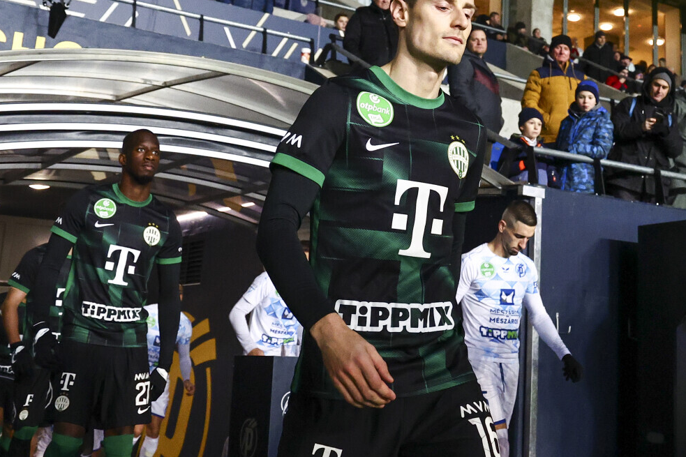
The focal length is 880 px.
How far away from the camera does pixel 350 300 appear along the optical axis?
2509mm

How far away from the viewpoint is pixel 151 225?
536cm

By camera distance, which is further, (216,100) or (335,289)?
(216,100)

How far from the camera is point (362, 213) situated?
8.38 feet

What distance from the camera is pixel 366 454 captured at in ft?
7.90

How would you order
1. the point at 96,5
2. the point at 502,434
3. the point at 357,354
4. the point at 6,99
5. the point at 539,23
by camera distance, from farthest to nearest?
the point at 539,23 → the point at 96,5 → the point at 6,99 → the point at 502,434 → the point at 357,354

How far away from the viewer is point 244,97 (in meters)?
8.72

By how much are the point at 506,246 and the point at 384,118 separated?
3.72 meters

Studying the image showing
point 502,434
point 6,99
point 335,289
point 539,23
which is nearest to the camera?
point 335,289

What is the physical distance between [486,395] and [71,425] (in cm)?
271

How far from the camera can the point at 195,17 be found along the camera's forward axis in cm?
1234

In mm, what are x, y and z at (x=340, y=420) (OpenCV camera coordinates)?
(-4, 527, 2428)

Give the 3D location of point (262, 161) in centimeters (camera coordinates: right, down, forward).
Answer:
(-80, -68, 894)

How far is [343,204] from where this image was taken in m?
2.57

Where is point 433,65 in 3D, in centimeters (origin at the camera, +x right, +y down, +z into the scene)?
(28, -50, 269)

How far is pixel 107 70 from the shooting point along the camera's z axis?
7.99 m

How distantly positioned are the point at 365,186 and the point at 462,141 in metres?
0.37

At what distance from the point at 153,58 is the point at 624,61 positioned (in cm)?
1445

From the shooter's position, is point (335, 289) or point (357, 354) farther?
point (335, 289)

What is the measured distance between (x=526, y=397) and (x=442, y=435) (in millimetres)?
5568

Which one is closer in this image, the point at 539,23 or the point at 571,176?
the point at 571,176

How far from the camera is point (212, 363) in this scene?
13886 millimetres

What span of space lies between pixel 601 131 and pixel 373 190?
275 inches
